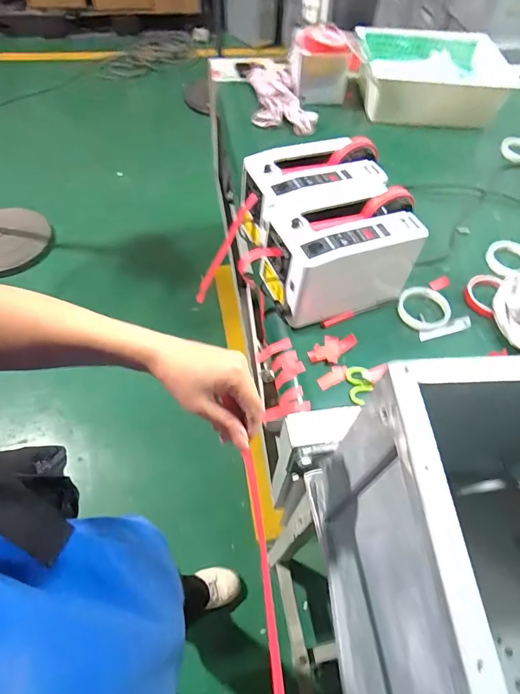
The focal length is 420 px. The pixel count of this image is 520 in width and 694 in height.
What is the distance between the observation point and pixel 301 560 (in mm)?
1185

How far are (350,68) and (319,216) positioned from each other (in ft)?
2.252

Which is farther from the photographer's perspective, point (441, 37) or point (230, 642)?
point (441, 37)

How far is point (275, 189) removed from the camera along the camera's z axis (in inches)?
26.10

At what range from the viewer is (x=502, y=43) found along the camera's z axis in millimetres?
1479

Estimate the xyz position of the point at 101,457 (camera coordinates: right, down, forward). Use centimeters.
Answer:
(-53.3, 37.3, 141.7)

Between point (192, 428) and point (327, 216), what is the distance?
97.5 centimetres

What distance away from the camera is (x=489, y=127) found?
110.2cm

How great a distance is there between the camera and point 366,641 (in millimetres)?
414

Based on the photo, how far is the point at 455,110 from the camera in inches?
42.76

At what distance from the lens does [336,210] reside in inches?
26.09

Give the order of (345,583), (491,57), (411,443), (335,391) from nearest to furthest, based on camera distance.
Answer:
(411,443) → (345,583) → (335,391) → (491,57)

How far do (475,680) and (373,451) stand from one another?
162 millimetres

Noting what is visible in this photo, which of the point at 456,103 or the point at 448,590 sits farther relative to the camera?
the point at 456,103

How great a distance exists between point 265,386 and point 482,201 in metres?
0.603

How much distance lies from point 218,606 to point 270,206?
3.206ft

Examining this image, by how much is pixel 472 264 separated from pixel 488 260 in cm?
3.3

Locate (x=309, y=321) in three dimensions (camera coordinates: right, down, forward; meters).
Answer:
(0.080, -0.041, 0.682)

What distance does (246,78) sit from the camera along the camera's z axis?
1141mm

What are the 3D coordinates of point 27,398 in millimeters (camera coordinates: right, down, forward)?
(-749, 165, 1353)

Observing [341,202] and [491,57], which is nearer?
[341,202]

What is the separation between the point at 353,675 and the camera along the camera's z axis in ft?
1.362

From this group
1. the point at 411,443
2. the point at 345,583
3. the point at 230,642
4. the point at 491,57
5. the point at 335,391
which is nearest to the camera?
the point at 411,443
